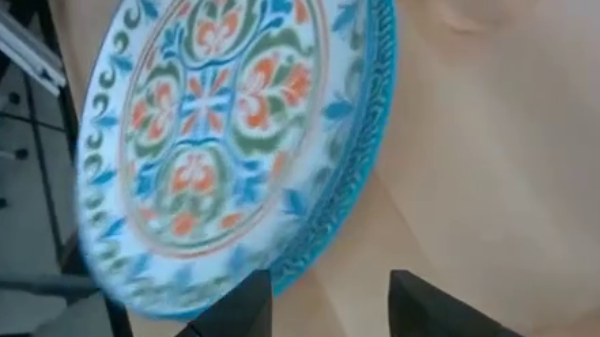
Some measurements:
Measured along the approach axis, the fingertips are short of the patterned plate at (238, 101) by 11.8 cm.
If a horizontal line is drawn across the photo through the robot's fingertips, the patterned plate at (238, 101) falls above it.
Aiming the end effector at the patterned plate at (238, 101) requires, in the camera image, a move up.
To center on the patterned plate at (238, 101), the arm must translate left.
